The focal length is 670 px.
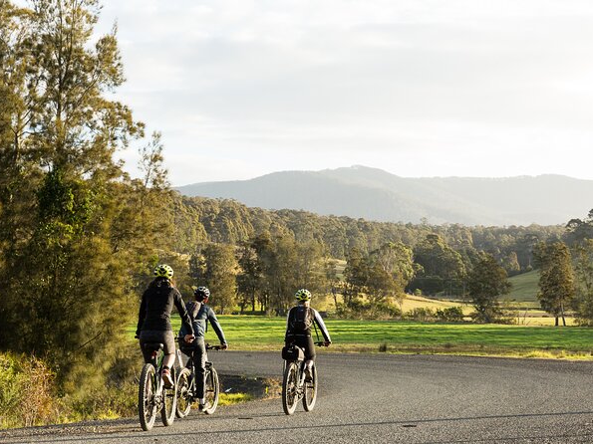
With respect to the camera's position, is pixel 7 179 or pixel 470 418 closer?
pixel 470 418

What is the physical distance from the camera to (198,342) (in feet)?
38.8

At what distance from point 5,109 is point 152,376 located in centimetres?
2154

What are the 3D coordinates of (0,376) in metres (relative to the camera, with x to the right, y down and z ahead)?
(-7.25, 3.80, 16.52)

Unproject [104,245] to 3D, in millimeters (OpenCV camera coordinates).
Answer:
(-7624, 929, 26657)

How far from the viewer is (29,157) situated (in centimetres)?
2798

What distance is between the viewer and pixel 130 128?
32179 millimetres

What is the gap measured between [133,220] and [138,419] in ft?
64.3

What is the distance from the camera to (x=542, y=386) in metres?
18.0

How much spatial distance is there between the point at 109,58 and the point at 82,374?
47.6 feet

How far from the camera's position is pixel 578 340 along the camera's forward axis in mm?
46155

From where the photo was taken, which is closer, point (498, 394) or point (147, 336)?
point (147, 336)

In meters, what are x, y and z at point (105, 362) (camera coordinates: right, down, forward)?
(-7.58, 5.59, 26.64)

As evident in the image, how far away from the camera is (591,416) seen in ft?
38.7

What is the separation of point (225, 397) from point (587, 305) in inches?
2431

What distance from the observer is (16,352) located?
25145 mm

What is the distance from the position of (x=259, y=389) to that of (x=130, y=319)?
351 inches

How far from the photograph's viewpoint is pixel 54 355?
83.6 ft

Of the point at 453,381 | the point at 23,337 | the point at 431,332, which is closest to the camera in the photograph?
the point at 453,381

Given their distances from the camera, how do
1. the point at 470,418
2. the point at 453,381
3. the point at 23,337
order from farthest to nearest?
1. the point at 23,337
2. the point at 453,381
3. the point at 470,418

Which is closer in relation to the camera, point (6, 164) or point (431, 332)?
point (6, 164)

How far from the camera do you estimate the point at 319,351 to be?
1361 inches

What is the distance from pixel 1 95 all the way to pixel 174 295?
21430mm
